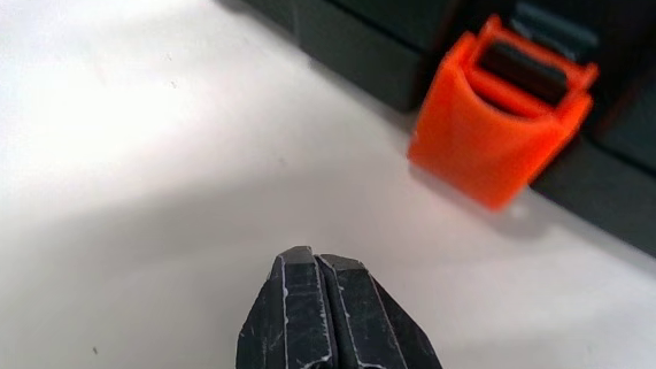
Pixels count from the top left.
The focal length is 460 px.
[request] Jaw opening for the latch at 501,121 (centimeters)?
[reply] The true width of the latch at 501,121 is 2.9 cm.
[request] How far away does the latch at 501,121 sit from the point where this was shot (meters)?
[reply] The latch at 501,121 is at a depth of 0.089 m.
